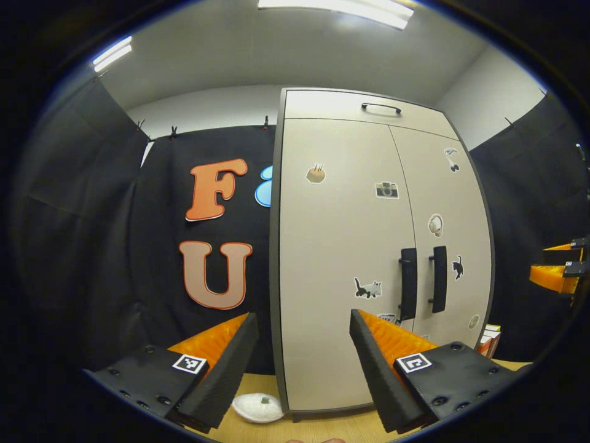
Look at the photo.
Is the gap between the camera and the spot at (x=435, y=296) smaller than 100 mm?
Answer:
no
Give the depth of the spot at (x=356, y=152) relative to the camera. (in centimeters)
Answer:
Maybe 38 cm.
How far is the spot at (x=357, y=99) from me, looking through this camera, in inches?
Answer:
Maybe 18 in.
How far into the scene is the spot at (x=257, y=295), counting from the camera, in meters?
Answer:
It's 0.71 m away.
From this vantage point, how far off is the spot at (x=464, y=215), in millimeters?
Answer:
Looks like 327 mm.
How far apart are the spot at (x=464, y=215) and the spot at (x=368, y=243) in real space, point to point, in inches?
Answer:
Just about 10 in.
